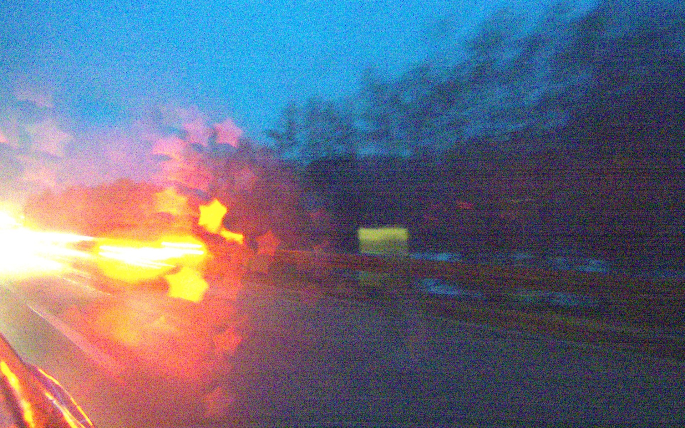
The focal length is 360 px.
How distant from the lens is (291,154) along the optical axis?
38.1 meters

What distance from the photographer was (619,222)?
19374mm

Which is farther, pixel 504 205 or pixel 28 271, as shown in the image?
pixel 504 205

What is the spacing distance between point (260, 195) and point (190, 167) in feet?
47.3

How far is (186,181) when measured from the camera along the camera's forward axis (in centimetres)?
4965

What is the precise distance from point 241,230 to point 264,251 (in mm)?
33647

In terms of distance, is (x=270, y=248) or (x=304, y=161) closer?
(x=270, y=248)

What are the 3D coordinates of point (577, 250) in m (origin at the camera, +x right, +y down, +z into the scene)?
(13.73, 2.12, 20.32)

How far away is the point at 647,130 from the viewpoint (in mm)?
20847

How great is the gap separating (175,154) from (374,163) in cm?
2861

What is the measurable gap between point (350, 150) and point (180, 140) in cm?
2489

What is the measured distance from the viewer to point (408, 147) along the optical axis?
26606mm

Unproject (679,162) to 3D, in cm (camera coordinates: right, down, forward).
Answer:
(1753, -249, 1821)

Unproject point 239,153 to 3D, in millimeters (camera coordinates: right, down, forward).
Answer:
(-13066, -7656, 47382)

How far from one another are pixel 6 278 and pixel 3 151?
8.52 m

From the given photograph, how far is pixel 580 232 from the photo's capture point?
19887 mm

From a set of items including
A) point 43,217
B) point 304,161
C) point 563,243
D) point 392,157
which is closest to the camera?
point 563,243

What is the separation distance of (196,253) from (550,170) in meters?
20.4

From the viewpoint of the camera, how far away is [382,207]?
3372 cm

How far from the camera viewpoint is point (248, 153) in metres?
42.9

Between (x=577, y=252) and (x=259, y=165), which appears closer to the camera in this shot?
(x=577, y=252)

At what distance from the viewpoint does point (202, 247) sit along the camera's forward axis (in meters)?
6.81

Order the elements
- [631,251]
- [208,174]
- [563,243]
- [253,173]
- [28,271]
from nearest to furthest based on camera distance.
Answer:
[28,271], [631,251], [563,243], [253,173], [208,174]
